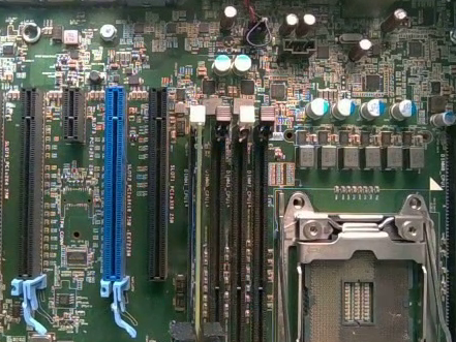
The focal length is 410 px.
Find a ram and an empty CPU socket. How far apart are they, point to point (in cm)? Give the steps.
Ram: at (195, 226), depth ≈ 19.4 cm
Empty CPU socket: at (360, 286), depth ≈ 19.3 cm
Offset in the image plane ≈ 8.4 cm
Depth offset = 19.4 − 19.3 = 0.1 cm
Straight-line distance = √(offset in the image plane² + depth offset²) = √(8.4² + 0.1²) = 8.4 cm
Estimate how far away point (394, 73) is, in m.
0.20
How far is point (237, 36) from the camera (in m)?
0.20
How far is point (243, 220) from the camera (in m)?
0.20
